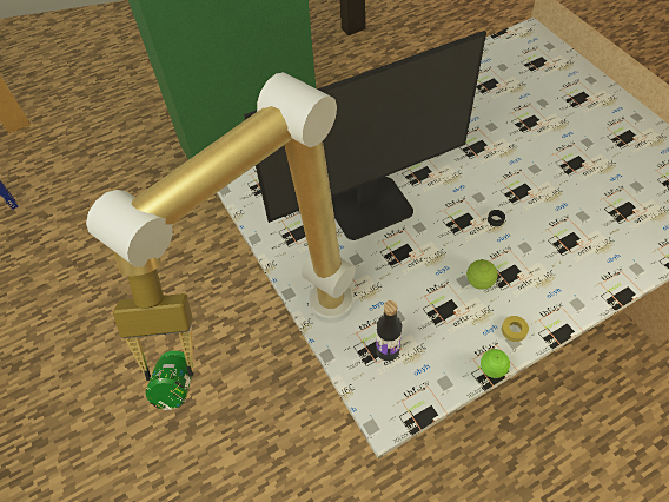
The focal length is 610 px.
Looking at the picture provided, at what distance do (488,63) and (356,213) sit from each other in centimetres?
82.1

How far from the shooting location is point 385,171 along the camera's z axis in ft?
5.575

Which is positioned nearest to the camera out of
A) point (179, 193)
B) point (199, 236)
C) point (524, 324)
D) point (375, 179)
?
point (179, 193)

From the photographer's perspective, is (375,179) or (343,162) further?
(375,179)

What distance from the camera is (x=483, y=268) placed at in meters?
1.590

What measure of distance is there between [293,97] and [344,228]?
806mm

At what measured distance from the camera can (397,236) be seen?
1.751 meters

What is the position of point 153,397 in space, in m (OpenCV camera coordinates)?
(-0.322, 0.261, 1.093)

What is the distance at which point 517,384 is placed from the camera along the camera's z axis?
2413 millimetres

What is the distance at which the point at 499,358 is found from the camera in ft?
4.774

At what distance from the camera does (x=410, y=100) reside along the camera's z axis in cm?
152.2

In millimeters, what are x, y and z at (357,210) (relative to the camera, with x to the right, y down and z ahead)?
(68, -120, 1797)

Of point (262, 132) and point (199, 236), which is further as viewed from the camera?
point (199, 236)

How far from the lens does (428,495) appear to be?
2194 mm

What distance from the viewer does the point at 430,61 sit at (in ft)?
4.755

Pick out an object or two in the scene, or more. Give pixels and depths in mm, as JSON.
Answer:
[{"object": "bottle", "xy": [389, 332], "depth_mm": 1414}, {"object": "jar", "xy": [169, 382], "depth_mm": 1081}, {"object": "monitor", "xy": [384, 134], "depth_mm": 1578}]

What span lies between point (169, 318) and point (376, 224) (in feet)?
2.759

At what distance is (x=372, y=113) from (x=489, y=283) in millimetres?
533
